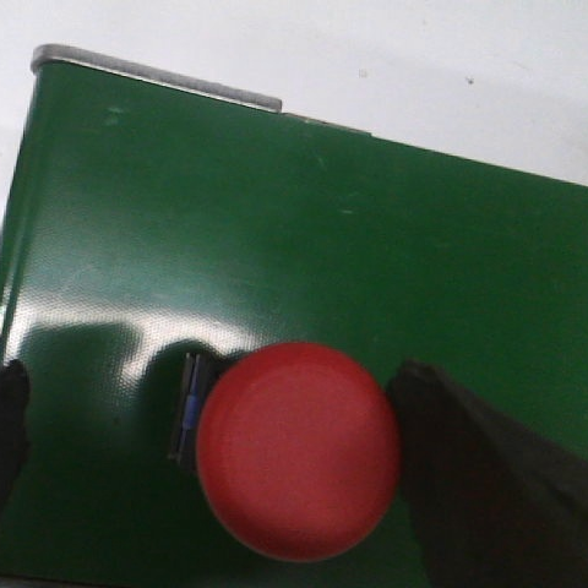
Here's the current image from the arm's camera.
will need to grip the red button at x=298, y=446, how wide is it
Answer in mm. I'd say 39 mm.
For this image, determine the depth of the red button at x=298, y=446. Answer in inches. Somewhere near 4.4 in.
